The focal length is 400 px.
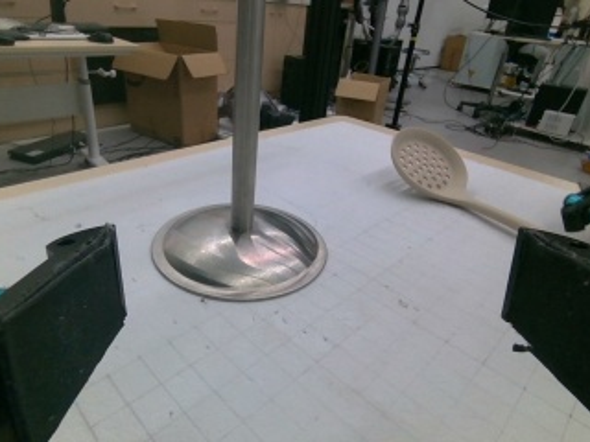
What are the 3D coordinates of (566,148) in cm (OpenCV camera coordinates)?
(203.9, -54.8, 310.3)

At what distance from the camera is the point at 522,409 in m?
0.23

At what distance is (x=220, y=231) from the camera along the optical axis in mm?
353

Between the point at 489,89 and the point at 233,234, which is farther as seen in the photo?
the point at 489,89

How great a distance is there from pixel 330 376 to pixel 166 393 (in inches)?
3.70

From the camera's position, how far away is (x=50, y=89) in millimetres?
1726

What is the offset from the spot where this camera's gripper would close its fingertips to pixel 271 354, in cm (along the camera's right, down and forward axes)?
(-1.8, 7.5, 13.3)

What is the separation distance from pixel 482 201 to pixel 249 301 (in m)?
0.30

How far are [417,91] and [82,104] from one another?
11.031ft

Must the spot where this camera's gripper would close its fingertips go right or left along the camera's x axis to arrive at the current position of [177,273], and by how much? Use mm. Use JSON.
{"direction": "left", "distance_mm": 93}

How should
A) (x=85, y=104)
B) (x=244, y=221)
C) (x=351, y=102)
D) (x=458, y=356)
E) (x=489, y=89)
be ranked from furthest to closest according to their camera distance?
(x=489, y=89) → (x=351, y=102) → (x=85, y=104) → (x=244, y=221) → (x=458, y=356)

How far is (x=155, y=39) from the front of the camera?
248.6cm

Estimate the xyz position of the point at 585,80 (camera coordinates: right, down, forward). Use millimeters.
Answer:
(2115, -1030, 3020)

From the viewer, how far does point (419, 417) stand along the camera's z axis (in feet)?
0.73

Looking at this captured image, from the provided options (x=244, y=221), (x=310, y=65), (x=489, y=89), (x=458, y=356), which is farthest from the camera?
(x=489, y=89)

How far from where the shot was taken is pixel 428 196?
0.48 meters

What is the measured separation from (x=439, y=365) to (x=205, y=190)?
0.29m

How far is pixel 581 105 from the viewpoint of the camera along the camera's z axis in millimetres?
3012

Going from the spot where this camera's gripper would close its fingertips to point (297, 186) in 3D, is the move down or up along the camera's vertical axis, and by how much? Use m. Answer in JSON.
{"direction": "up", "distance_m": 0.047}

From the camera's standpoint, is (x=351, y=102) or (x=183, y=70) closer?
(x=183, y=70)

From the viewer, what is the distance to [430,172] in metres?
0.49

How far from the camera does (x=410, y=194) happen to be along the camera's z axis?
1.594ft

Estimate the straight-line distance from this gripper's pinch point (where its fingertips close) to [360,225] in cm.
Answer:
29.6

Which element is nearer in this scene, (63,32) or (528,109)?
(63,32)

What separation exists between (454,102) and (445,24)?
3.403 feet

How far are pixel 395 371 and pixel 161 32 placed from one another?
8.706 ft

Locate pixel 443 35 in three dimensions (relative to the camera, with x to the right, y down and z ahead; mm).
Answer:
(1577, -1978, 4340)
